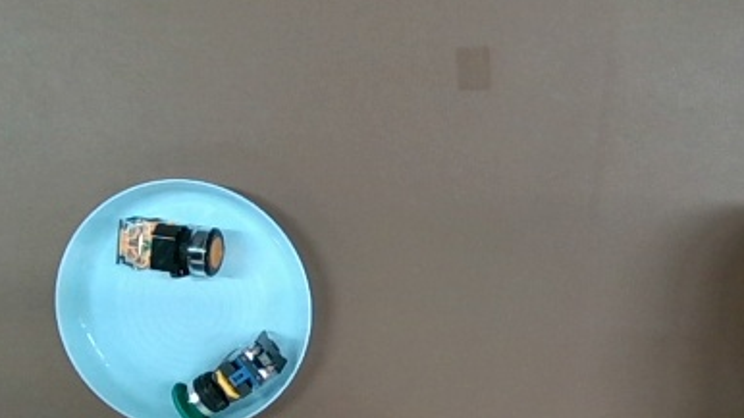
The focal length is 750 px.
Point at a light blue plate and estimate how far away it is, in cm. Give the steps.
Position in the image: (139, 332)
Edges: (92, 214), (276, 398)
Span in pixels = √((276 − 92)² + (398 − 214)²) = 260 px
Actual span ≈ 18.4 cm
Depth = focal length × actual span ÷ span in pixels = 750 × 18.4 ÷ 260 = 53.1 cm
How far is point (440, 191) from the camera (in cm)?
53.8
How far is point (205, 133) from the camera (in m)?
0.53
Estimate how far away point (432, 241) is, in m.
0.54
